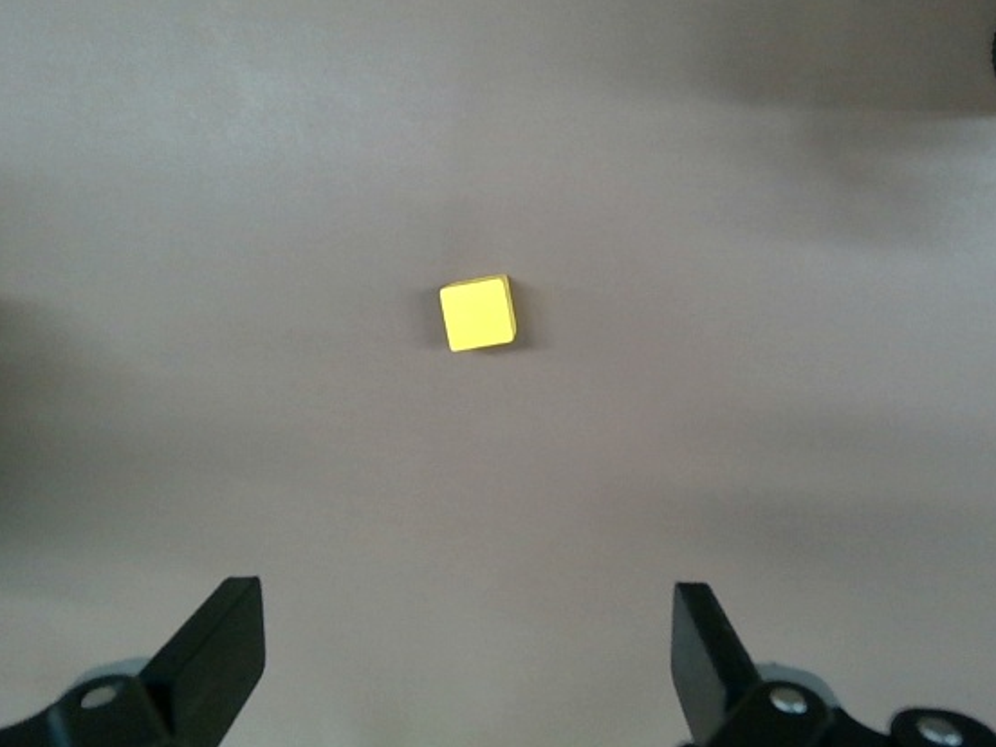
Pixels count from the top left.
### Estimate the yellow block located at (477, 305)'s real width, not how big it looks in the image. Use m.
0.054

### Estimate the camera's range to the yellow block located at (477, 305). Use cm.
53.0

